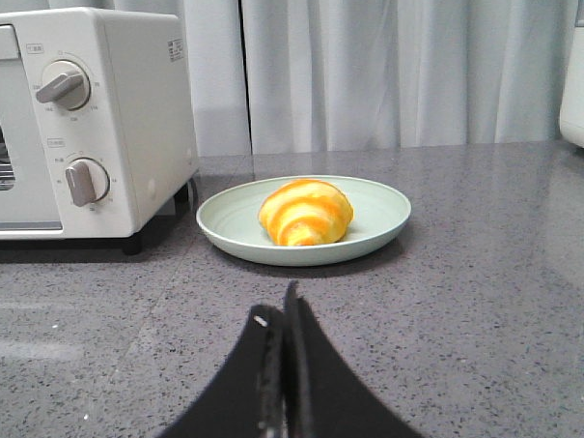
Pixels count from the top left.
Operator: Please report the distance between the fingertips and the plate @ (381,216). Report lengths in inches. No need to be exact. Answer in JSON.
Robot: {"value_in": 14}
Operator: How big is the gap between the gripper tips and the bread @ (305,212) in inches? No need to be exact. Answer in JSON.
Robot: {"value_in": 11}
